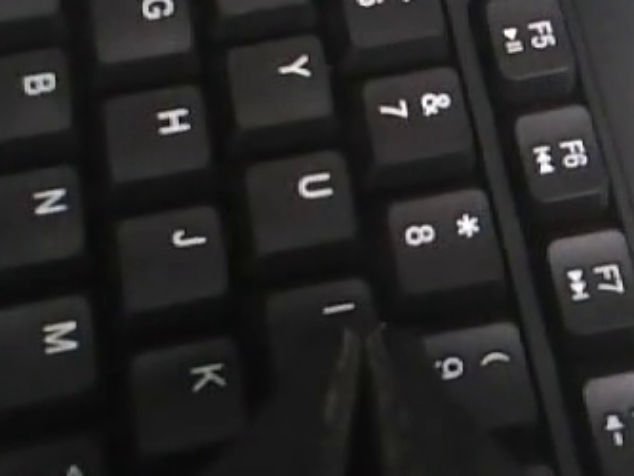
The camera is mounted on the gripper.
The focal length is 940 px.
Operator: From the wrist camera's point of view, how high or low is the keyboard seen at 229,63 relative to the gripper's aim, in metres?
Robot: up: 0.042 metres
Operator: What lateral correction lines the TCP up with the keyboard seen at 229,63, in metres?
Robot: left: 0.019 metres
Operator: Tell me how much farther the gripper must advance to line up with the keyboard seen at 229,63. In metres, please.
Robot: 0.036 metres
